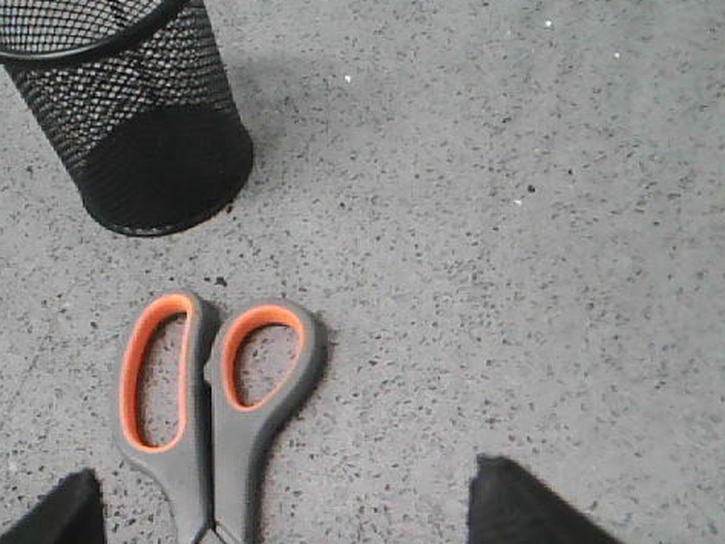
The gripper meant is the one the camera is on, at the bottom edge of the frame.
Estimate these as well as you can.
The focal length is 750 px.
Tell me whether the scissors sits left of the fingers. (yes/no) yes
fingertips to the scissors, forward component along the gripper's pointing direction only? The scissors: 11.9cm.
